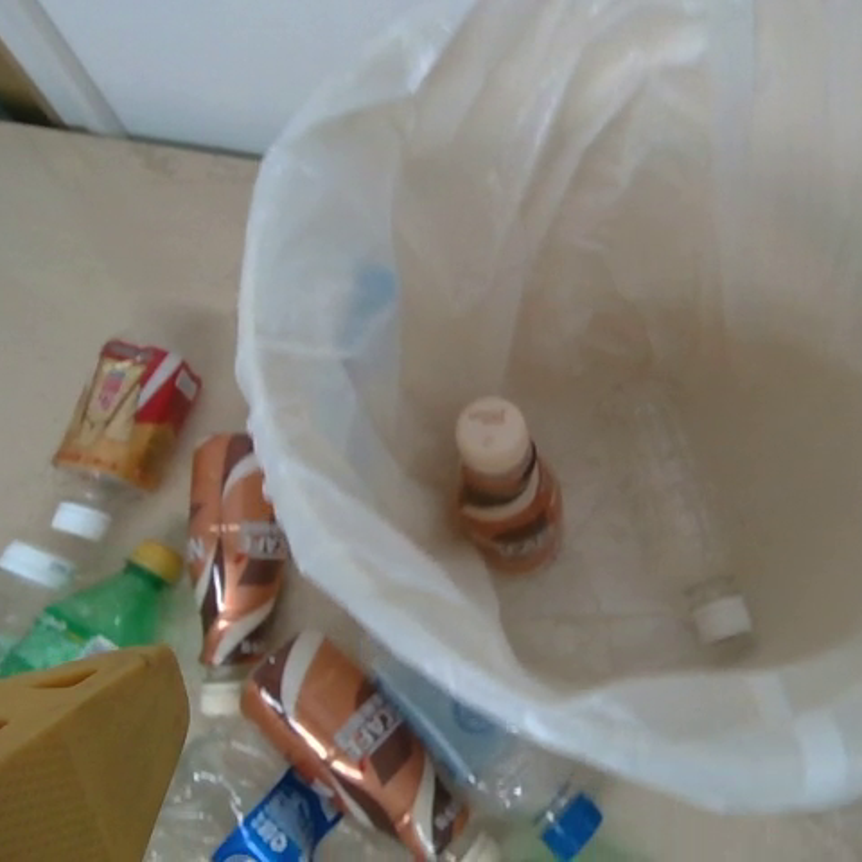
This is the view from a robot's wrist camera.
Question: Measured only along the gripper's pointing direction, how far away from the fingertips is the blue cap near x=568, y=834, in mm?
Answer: 160 mm.

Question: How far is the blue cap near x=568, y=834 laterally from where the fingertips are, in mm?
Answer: Right by 17 mm.

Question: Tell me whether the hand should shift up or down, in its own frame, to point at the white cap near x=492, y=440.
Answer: Down.

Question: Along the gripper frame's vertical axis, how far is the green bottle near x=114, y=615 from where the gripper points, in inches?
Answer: Down by 8 in.

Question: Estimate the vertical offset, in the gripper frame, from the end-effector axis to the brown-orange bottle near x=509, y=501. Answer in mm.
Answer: Down by 117 mm.

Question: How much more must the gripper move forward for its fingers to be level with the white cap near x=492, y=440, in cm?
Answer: 21 cm.

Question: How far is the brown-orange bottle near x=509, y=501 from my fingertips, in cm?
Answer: 25 cm.

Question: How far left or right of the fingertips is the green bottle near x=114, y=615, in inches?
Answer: Left by 10 in.

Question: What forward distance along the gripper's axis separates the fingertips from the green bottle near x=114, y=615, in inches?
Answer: 10 in.

